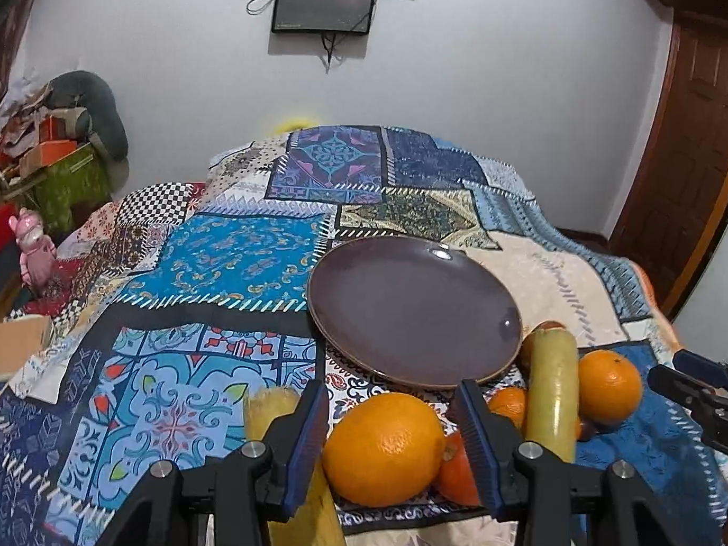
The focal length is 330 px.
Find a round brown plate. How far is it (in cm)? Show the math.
Pixel: (413, 310)
Opposite edges: (307, 289), (521, 334)
Span in the image = √((521 - 307)² + (334 - 289)²) = 219 px
Real span ≈ 18.9 cm
Distance from the camera = focal length × real span / span in the image = 330 × 18.9 / 219 = 28.5 cm
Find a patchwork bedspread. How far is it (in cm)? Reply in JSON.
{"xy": [184, 310], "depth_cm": 24.2}
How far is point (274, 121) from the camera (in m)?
1.182
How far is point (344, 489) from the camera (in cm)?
13.3
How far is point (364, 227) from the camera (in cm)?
42.1
